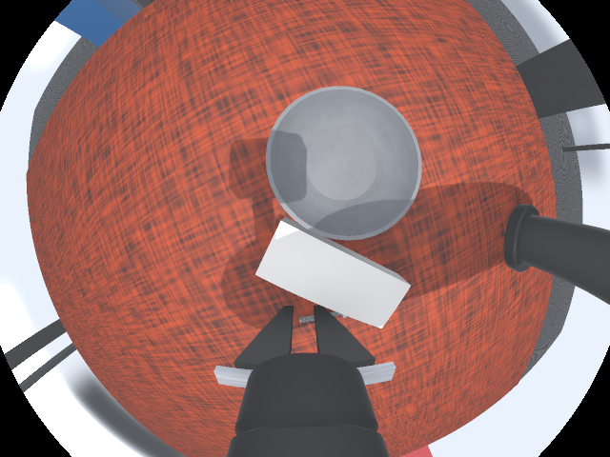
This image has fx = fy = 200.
**Depth to the block at column 331, row 274, please.**
about 142mm

**Check whether the distance from the camera to pixel column 117, row 305 exceeds 420mm. Reply YES or NO.**
NO

**the depth at the bolt at column 311, row 318?**
about 170mm

**Estimate the camera's range to the bowl at column 343, row 163.**
about 154mm

**Camera distance of pixel column 107, row 129?**
about 149mm

**Please tell me the depth of pixel column 202, row 149 as seen from the camera.**
about 156mm

**Work out how far pixel column 163, row 375 is from the camera's viewpoint.**
about 202mm

**Let me know the depth of pixel column 115, row 244.**
about 171mm

